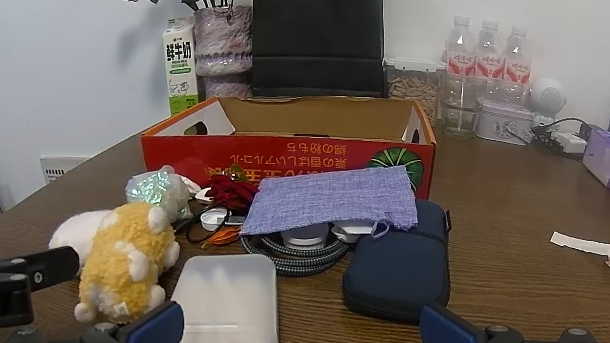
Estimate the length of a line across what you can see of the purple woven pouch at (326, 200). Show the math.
True span ≈ 14.1 cm
Endpoints: (252, 203), (414, 197)
Span in the image = √((414 - 252)² + (203 - 197)²) = 162 px
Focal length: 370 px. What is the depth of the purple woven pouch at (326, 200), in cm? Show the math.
Depth = focal length × true span / span in the image = 370 × 14.1 / 162 = 32.2 cm
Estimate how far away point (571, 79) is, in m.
0.598
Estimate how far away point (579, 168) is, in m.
0.490
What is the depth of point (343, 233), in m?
0.290
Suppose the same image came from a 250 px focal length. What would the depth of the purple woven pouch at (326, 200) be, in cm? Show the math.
Depth = focal length × true span / span in the image = 250 × 14.1 / 162 = 21.8 cm
